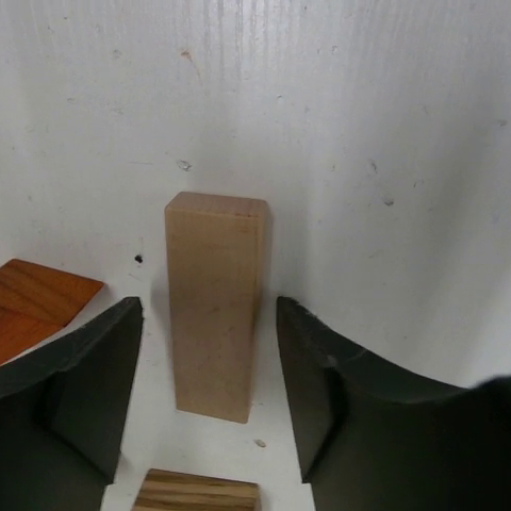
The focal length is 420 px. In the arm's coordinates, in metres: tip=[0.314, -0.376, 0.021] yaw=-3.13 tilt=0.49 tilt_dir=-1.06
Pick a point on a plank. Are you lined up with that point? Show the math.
Plank: pixel (214, 231)
Spot straight below the gripper: (207, 306)
Error right in the picture: about 0.006 m
Error up in the picture: about 0.033 m
Picture right, in the arm's axes = (cos(yaw), sin(yaw)) = (cos(-3.13), sin(-3.13)) = (-1.000, -0.012)
Picture up, in the arm's axes = (-sin(yaw), cos(yaw)) = (0.012, -1.000)
Move = error right * picture right + error up * picture up = 0.006 * (-1.000, -0.012) + 0.033 * (0.012, -1.000) = (-0.006, -0.033) m
Target = tip + move = (0.314, -0.376) + (-0.006, -0.033) = (0.308, -0.409) m
Length of the move = sqrt((-0.006)^2 + (-0.033)^2) = 0.034 m
Lined up (within 0.02 m)? 0.034 >= 0.02, so no
